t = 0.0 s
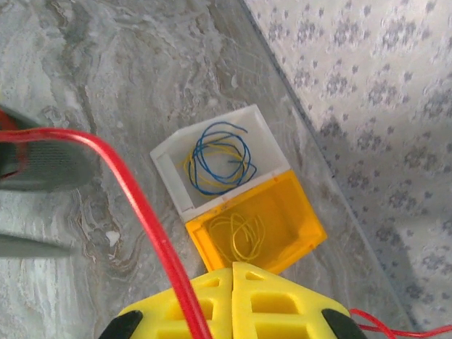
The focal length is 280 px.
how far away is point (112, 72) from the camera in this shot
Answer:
The z-distance from the camera to point (112, 72) is 488 mm.
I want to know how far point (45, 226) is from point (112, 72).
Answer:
As the crow flies, point (45, 226) to point (112, 72) is 271 mm.
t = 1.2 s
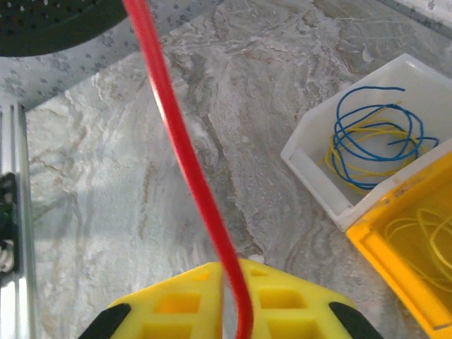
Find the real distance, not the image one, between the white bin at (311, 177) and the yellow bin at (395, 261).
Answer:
Taking depth into account, the white bin at (311, 177) and the yellow bin at (395, 261) are 118 mm apart.
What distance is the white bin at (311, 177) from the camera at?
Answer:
From the viewpoint of this photo, the white bin at (311, 177) is 320 mm away.
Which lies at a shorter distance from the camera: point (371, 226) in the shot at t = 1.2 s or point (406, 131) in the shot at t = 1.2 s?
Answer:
Comparing how far point (371, 226) in the shot at t = 1.2 s and point (406, 131) in the shot at t = 1.2 s are from the camera, the nearer is point (371, 226) in the shot at t = 1.2 s.
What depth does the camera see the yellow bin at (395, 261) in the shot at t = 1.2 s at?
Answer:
The camera's distance to the yellow bin at (395, 261) in the shot at t = 1.2 s comes out to 253 mm.
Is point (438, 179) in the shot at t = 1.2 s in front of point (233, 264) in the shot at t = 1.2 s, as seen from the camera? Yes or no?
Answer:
No
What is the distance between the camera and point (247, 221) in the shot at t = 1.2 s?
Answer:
The z-distance from the camera to point (247, 221) in the shot at t = 1.2 s is 355 mm.
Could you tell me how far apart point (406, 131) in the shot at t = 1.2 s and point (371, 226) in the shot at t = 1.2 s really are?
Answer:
The distance from point (406, 131) in the shot at t = 1.2 s to point (371, 226) in the shot at t = 1.2 s is 150 mm.
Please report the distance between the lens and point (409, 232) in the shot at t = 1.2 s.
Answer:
The photo places point (409, 232) in the shot at t = 1.2 s at a depth of 291 mm.
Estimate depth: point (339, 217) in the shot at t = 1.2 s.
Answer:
The depth of point (339, 217) in the shot at t = 1.2 s is 292 mm.
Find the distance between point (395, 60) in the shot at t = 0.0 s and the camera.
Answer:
Looking through the camera, point (395, 60) in the shot at t = 0.0 s is about 409 mm away.
